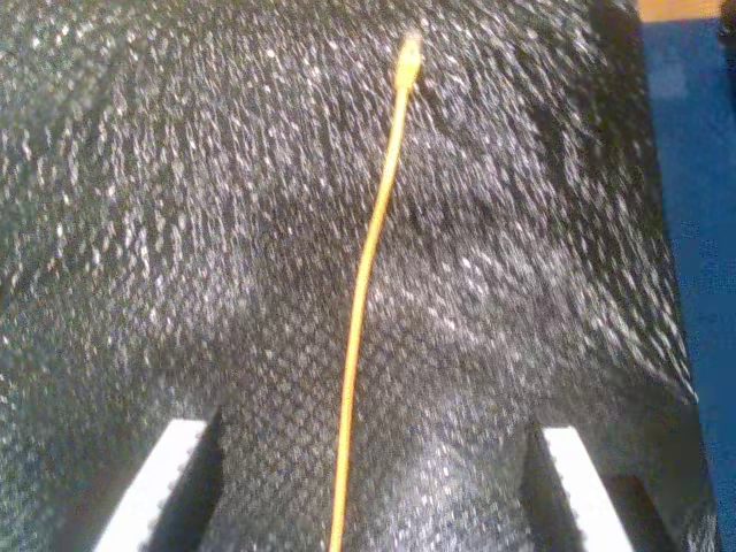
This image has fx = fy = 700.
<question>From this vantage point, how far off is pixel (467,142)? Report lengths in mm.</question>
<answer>Somewhere near 417 mm.</answer>
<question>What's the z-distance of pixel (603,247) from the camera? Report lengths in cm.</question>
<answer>Somewhere near 41.6 cm.</answer>
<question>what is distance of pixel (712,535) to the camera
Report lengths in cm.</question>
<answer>It's about 39.7 cm away.</answer>
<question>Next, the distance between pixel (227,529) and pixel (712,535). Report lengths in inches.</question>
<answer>Approximately 10.7 in.</answer>
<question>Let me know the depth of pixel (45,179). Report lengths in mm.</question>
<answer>It's 406 mm away.</answer>
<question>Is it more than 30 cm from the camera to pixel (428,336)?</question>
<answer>Yes</answer>
